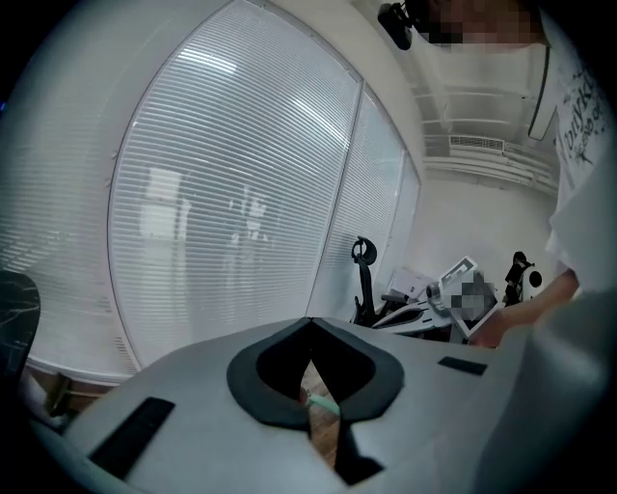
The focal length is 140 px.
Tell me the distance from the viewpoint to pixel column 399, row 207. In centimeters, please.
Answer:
The camera is 173.9 centimeters from pixel column 399, row 207.
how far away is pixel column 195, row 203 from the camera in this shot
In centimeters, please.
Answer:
The camera is 47.7 centimeters from pixel column 195, row 203.
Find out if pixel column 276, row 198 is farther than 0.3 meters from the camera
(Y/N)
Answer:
Y
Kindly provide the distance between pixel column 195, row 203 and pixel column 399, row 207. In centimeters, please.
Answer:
Estimated: 209.9 centimeters.
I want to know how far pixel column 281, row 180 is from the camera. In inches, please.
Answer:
The camera is 26.9 inches from pixel column 281, row 180.
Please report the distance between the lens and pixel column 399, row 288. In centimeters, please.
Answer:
Approximately 214.6 centimeters.
